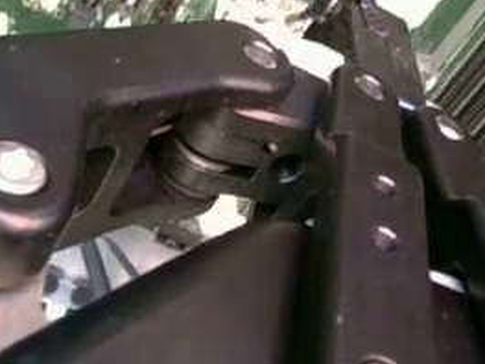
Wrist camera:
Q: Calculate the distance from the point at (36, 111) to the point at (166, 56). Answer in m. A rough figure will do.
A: 0.03 m
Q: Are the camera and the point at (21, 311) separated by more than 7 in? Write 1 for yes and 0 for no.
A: 0
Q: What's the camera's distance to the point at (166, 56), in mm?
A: 104 mm
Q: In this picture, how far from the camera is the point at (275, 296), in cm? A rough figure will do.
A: 8 cm
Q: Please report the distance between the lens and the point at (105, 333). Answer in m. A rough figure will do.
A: 0.07 m
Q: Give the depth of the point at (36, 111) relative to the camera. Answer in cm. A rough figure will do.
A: 8 cm
